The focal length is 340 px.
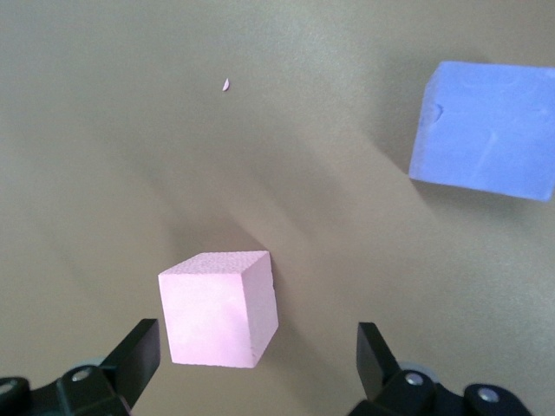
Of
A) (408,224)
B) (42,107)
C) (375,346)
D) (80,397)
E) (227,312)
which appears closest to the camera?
(80,397)

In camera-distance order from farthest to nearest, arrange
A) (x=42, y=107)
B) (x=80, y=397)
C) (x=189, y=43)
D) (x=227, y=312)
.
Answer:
(x=42, y=107)
(x=189, y=43)
(x=227, y=312)
(x=80, y=397)

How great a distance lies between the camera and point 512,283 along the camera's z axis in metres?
0.219

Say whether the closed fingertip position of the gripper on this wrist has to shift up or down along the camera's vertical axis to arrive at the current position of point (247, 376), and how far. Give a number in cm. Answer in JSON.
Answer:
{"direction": "down", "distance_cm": 7.7}

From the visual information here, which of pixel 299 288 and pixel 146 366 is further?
pixel 299 288

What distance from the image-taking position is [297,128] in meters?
0.242

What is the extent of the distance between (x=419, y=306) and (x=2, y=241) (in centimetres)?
39.4

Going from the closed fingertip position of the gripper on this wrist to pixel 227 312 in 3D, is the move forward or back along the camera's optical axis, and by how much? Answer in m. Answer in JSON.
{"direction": "forward", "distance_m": 0.045}

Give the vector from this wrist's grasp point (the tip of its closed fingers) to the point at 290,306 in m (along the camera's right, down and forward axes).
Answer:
(0.018, 0.012, 0.098)

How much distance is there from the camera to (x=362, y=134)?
231 millimetres

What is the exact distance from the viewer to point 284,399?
27.5 cm

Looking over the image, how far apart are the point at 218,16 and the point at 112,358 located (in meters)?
0.235

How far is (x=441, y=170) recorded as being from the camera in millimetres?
169

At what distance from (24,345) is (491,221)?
44.5 cm

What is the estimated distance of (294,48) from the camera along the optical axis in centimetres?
23.5

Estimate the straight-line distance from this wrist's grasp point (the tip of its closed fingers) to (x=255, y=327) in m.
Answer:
0.056

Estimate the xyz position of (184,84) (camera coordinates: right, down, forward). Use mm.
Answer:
(-75, -99, 261)

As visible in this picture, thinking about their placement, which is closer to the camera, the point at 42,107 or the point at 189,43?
the point at 189,43

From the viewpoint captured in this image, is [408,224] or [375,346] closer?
[375,346]

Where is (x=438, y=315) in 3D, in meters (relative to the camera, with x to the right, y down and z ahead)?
(0.111, 0.073, 0.234)

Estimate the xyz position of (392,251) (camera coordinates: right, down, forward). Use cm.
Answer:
(7.9, 2.8, 23.6)

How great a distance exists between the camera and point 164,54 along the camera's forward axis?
0.262m

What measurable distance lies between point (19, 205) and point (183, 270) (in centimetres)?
21.9

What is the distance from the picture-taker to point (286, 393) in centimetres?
27.4

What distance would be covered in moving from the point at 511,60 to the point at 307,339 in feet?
0.767

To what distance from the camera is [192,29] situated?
0.830ft

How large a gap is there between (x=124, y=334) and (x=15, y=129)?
0.218 metres
